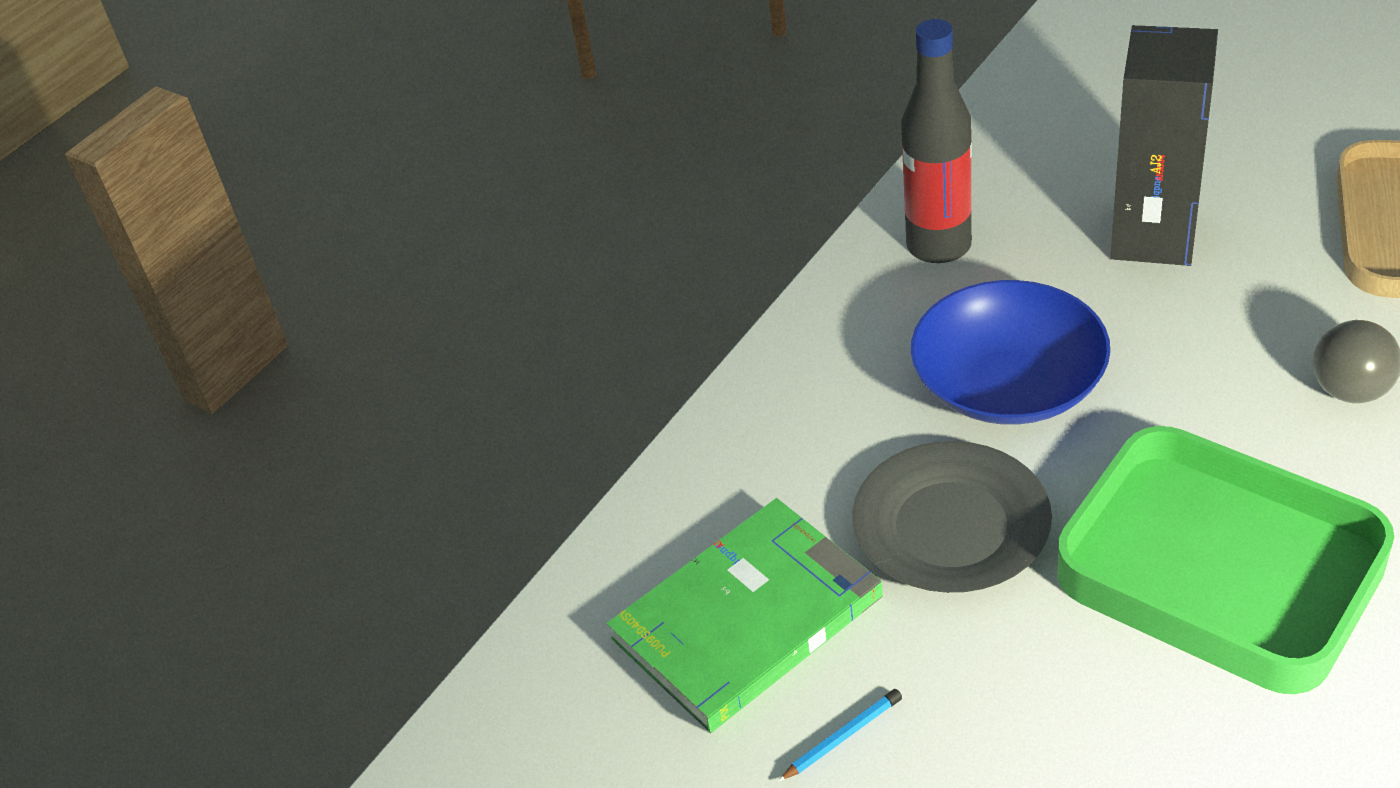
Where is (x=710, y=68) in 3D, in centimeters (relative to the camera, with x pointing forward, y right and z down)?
(322.1, 2.0, -62.3)

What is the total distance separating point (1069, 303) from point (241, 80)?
2.384 meters

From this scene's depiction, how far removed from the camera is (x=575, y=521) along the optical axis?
8.074ft

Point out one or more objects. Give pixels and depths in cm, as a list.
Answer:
- pencil (843, 733): 118.8 cm
- book (744, 613): 125.8 cm

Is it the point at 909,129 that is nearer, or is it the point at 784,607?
the point at 784,607

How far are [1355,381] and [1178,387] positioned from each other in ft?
0.457

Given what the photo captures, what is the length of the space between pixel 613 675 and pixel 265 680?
1.209m

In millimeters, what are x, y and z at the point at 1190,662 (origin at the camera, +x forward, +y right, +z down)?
(1205, 351, 192)

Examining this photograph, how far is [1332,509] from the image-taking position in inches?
49.65

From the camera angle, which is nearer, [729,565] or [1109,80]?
[729,565]

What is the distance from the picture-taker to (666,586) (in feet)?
4.215

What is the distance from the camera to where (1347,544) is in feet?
4.125

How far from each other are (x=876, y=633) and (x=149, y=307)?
5.452 feet

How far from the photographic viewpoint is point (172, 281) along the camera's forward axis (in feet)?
8.333

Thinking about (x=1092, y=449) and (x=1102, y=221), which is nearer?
(x=1092, y=449)

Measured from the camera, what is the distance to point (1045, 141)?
1.637 m

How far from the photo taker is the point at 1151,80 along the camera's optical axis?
4.477 feet

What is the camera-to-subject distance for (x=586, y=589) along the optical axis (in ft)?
4.321
